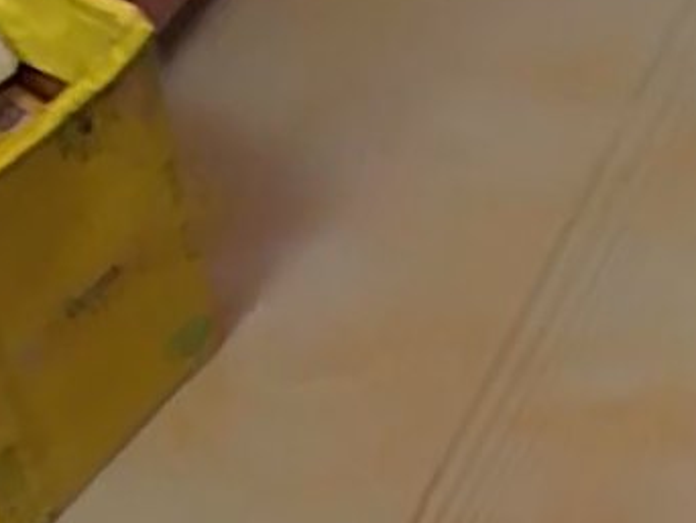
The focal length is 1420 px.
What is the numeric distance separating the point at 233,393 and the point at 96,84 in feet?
0.99

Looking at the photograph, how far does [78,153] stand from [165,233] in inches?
5.33

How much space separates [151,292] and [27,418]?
0.387ft

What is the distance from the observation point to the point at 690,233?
1207 millimetres

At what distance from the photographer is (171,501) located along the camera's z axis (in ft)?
3.38

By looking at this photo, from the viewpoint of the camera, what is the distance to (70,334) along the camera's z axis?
0.92 meters

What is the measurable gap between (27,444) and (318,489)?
21.4cm

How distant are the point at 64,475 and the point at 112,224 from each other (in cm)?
17.6

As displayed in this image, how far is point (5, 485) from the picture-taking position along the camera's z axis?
35.92 inches

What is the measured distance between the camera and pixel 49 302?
2.898 ft

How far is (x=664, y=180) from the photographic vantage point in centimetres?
123.4

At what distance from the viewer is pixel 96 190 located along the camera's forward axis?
2.894ft

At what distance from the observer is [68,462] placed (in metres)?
0.95

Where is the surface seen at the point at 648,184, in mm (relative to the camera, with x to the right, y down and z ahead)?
(266, -68, 1249)

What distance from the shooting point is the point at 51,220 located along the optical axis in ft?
2.76

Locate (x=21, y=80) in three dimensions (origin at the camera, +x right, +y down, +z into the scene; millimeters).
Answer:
(-222, -123, 987)

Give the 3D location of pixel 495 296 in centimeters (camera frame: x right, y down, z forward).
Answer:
(11.9, 2.8, 113.5)
